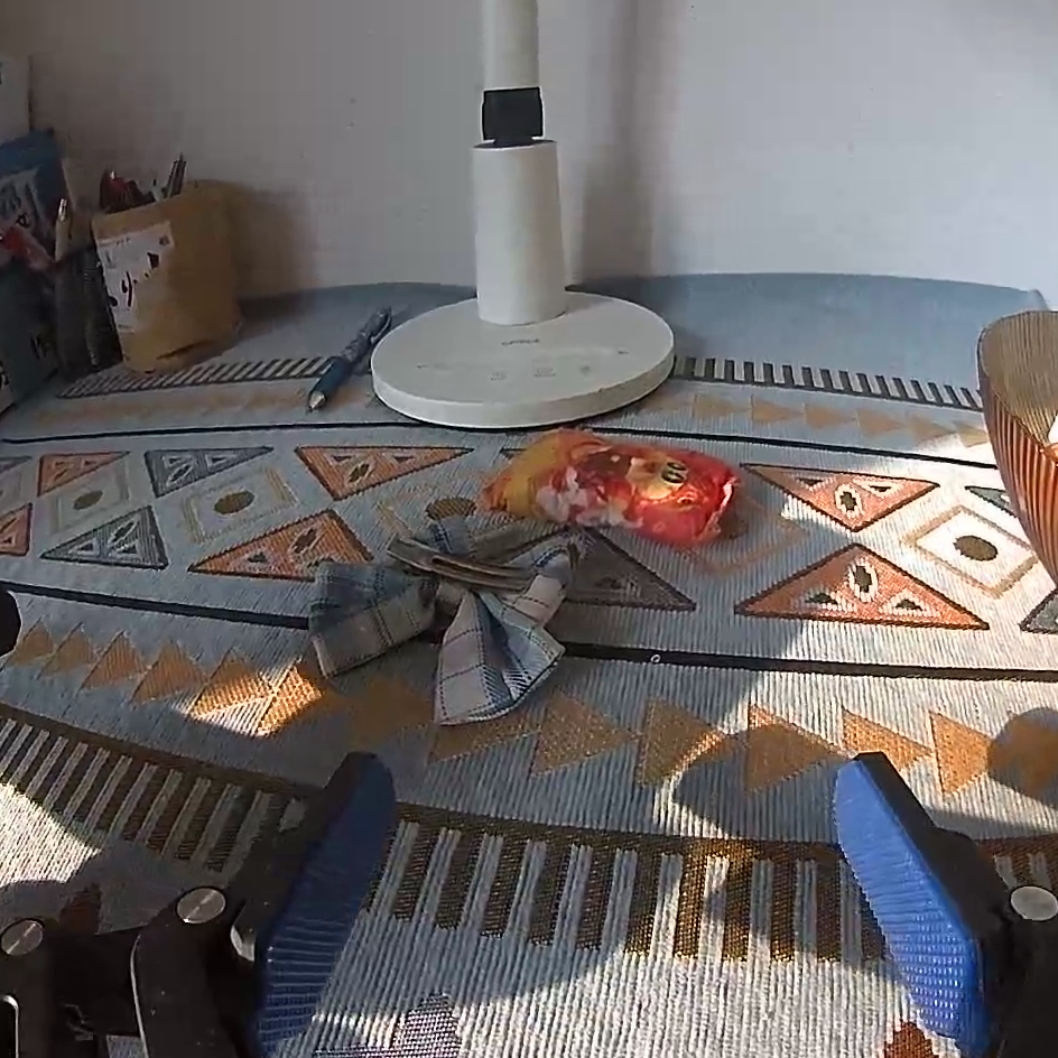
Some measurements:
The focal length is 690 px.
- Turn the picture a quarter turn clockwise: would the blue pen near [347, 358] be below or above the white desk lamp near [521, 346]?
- Above
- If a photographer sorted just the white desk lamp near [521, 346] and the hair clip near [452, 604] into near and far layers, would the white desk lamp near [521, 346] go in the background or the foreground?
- The background
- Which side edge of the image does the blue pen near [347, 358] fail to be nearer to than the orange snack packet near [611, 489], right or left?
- Right
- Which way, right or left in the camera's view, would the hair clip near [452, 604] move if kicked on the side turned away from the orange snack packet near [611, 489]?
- Right
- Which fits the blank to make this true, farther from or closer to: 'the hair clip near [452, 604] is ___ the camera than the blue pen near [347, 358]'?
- Closer to
